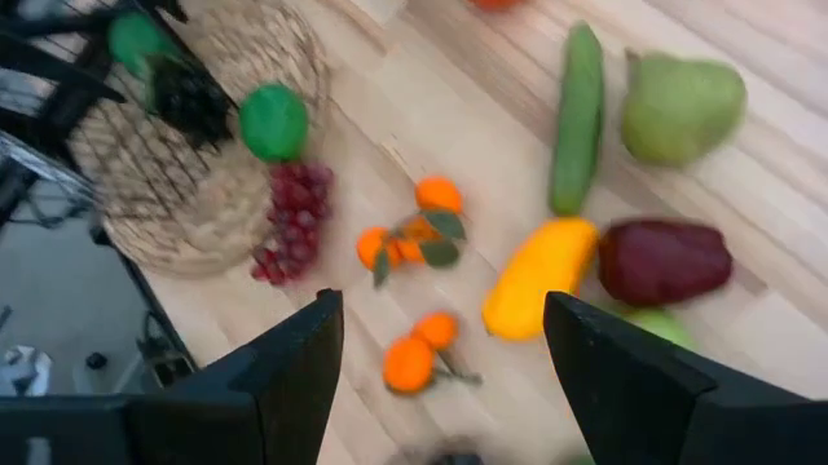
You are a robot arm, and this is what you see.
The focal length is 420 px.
**Pushing a blind up over this picture from the bottom, which disappears first: the dark red fruit seen at (665,258) or the pear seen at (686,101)?**
the dark red fruit

**If this photo were flipped left to right, which half would the dark red fruit seen at (665,258) appear in, left or right?**
left

**Going to the pear after the yellow squash, would the gripper head right or left?**
right

**Turned upside down, would this picture show the pear on the gripper's left?**
yes

